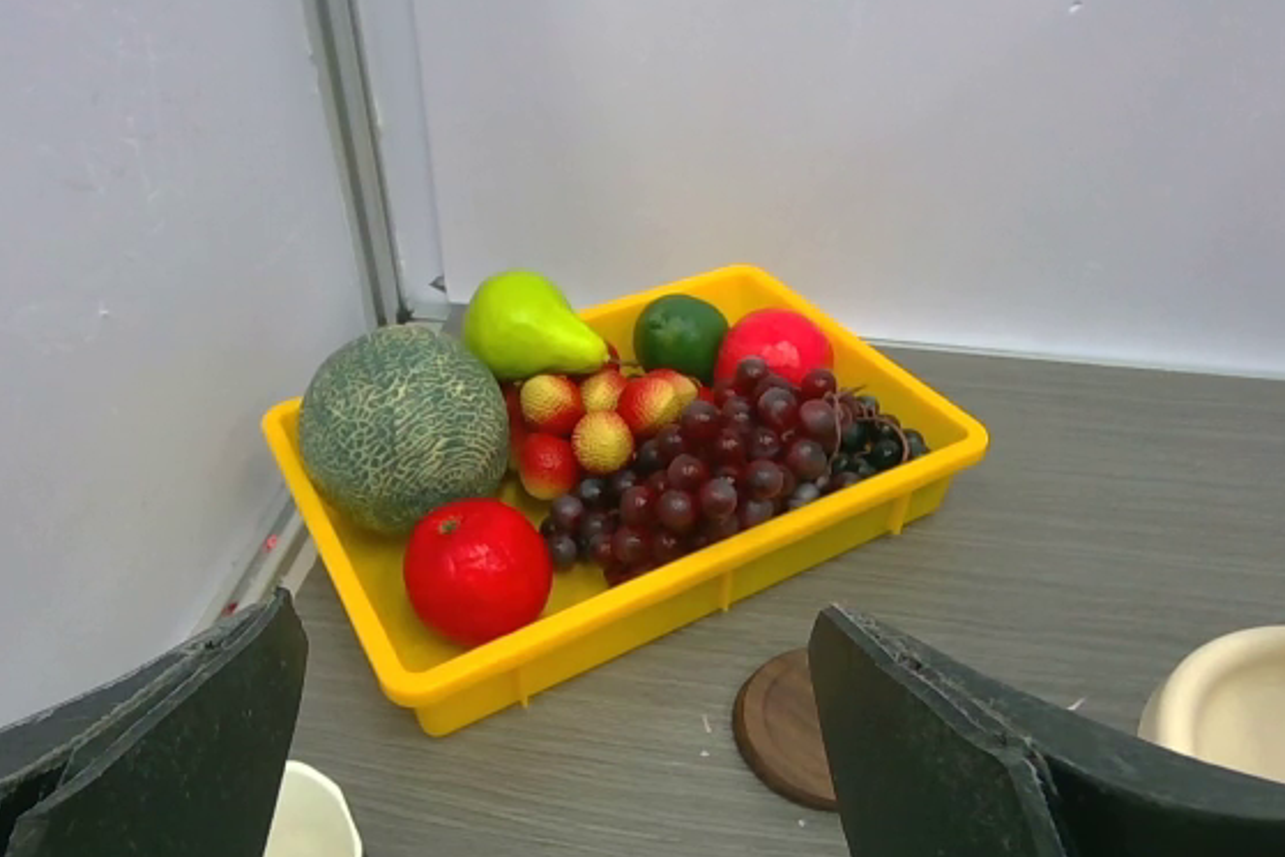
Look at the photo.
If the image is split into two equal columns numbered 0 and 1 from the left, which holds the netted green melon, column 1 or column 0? column 0
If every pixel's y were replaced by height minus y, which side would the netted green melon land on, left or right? left
